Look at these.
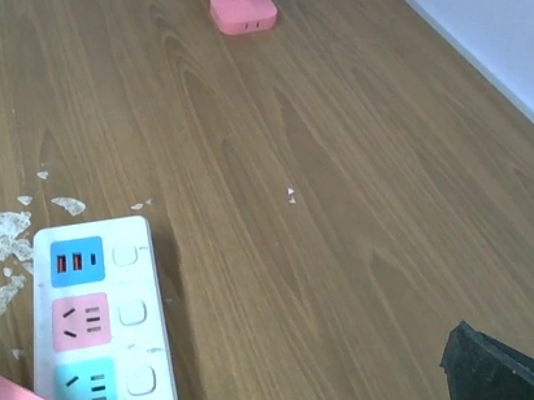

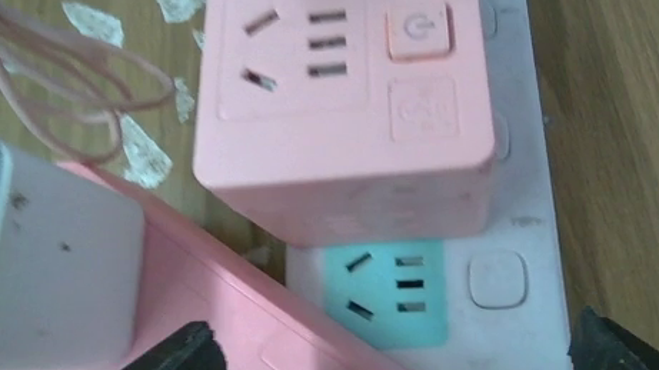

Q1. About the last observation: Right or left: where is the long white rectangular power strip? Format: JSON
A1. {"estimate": "right"}

